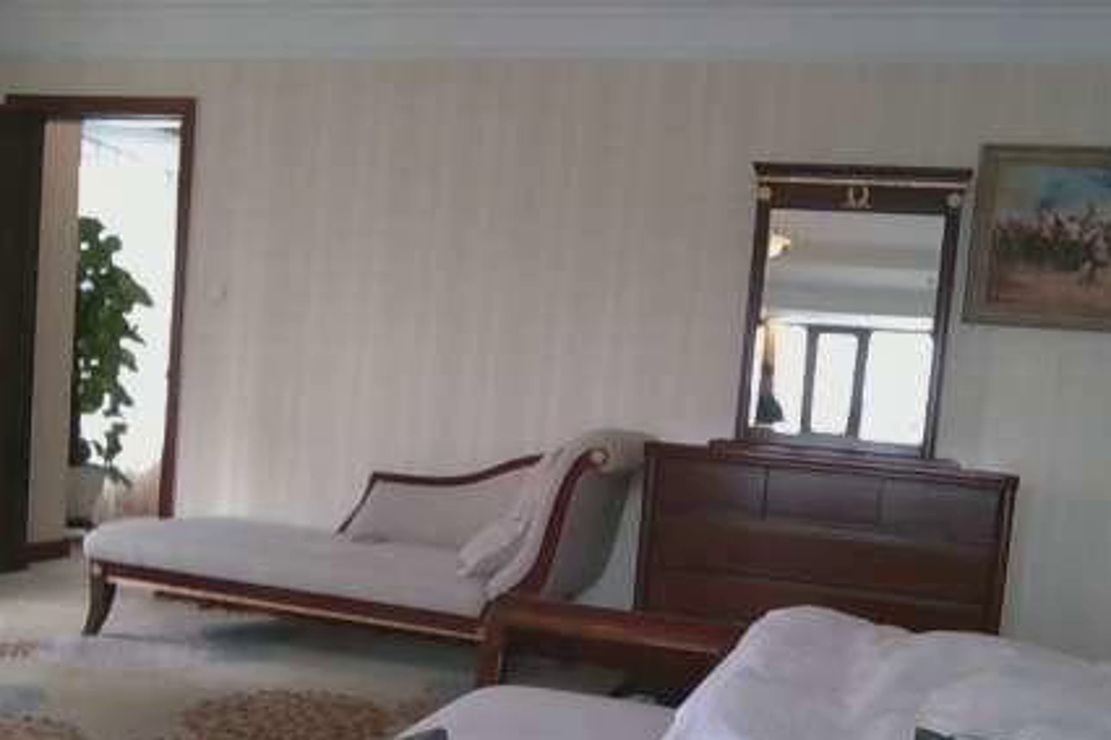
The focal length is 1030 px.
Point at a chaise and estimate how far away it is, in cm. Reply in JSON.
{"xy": [429, 566], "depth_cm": 330.9}
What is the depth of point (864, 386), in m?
3.54
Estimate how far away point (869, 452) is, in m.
3.54
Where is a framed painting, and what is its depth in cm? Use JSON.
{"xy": [1088, 238], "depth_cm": 336.6}
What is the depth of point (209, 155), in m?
4.04
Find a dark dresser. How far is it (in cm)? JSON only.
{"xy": [755, 527], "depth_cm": 322.7}
